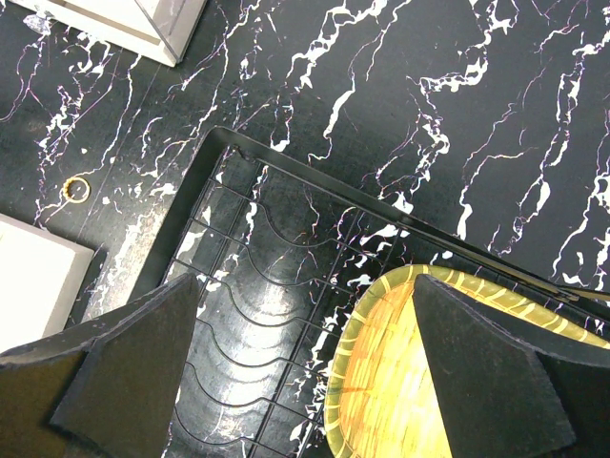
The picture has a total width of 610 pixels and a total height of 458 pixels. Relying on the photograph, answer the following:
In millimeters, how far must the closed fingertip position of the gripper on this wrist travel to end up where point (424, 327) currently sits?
48

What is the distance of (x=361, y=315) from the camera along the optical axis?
0.273m

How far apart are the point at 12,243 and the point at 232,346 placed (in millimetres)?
210

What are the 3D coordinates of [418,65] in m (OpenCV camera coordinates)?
(0.099, -0.151, 0.333)

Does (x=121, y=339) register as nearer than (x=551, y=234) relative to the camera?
Yes

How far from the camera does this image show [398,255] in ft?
1.077

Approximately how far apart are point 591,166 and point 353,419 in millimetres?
302

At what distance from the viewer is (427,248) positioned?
0.328 metres

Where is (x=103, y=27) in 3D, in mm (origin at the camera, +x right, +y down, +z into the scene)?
(-167, -167, 299)

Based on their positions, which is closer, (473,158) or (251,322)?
(251,322)

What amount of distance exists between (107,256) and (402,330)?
10.22 inches

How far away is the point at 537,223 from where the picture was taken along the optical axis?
330mm

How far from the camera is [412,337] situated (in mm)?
294

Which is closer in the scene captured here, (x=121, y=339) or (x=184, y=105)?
(x=121, y=339)

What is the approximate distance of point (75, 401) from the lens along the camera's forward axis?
7.1cm

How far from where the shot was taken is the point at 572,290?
0.325 metres

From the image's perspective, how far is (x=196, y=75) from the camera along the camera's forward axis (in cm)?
33.2

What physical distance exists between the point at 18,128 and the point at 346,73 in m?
0.297

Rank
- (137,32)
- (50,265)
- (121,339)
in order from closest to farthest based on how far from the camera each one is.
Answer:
(121,339) < (137,32) < (50,265)

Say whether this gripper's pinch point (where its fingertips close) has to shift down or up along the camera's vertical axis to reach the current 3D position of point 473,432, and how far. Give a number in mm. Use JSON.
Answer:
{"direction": "down", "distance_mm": 32}

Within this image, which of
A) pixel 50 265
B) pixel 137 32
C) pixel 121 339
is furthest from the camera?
pixel 50 265

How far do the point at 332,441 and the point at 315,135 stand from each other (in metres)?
0.244

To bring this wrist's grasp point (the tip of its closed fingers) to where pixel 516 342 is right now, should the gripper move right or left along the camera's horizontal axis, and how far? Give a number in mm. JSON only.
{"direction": "right", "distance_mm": 46}

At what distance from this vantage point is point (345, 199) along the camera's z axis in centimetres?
30.6

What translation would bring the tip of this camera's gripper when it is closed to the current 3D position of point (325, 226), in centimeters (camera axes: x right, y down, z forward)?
(1.6, -2.5, 17.9)

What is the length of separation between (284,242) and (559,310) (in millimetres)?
251

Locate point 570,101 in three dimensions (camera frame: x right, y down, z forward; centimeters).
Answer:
(23.6, -11.9, 33.3)
